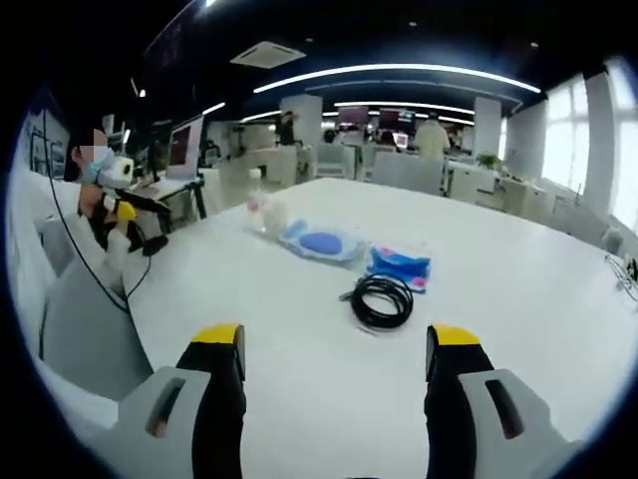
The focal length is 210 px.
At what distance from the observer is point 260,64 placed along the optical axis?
8.611 feet

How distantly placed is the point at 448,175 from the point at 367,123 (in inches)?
64.46

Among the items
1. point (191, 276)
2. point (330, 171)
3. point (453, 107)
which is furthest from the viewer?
point (453, 107)

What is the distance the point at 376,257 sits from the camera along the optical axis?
0.429 metres

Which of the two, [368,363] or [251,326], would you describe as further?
[251,326]

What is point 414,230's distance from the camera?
606mm

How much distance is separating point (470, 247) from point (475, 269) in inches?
4.51

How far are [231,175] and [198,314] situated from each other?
516.9 centimetres

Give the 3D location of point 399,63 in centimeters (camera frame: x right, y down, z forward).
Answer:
(133.1, -329.3, 293.6)

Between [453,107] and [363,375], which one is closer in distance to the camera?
[363,375]

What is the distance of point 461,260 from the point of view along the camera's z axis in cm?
44.9

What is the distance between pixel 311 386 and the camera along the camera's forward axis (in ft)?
0.677

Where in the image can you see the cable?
(382, 301)

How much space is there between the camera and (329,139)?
320.1cm

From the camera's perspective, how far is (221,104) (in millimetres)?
4252

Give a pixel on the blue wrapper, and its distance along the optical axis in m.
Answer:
(401, 266), 0.407 m

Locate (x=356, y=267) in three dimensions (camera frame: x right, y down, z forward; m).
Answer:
(0.054, 0.073, 0.437)

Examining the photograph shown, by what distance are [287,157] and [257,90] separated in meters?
2.643

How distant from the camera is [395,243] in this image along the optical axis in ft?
1.740
